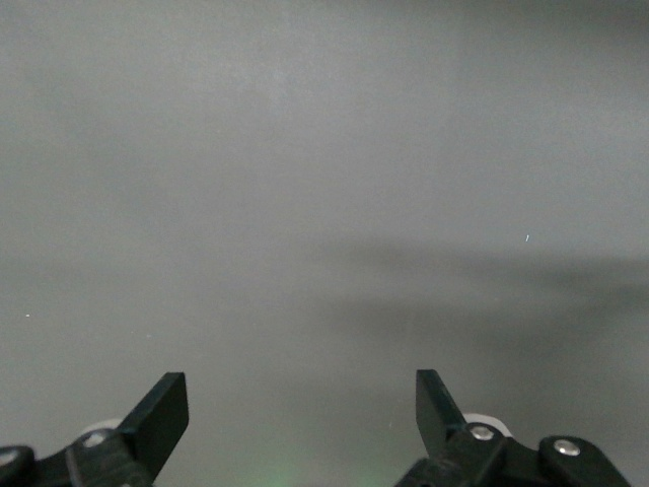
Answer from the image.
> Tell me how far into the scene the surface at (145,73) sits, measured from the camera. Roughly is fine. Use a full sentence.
The camera sees the surface at (145,73) at a depth of 49cm.
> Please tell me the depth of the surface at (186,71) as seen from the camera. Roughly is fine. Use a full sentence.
The picture puts the surface at (186,71) at a depth of 48cm.
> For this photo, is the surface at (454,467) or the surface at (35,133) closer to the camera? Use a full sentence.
In the comparison between the surface at (454,467) and the surface at (35,133), the closer to the camera is the surface at (454,467).
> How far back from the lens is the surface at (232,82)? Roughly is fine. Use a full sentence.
The surface at (232,82) has a depth from the camera of 48cm.
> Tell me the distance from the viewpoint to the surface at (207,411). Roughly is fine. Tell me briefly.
The surface at (207,411) lies at roughly 60cm from the camera.
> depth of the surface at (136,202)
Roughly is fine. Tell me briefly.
The scene depth at the surface at (136,202) is 53cm.
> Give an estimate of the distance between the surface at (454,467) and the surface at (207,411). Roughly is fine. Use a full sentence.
The surface at (207,411) lies at a distance from the surface at (454,467) of about 59cm.
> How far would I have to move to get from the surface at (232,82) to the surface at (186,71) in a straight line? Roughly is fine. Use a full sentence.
The segment joining the surface at (232,82) and the surface at (186,71) has a length of 6cm.
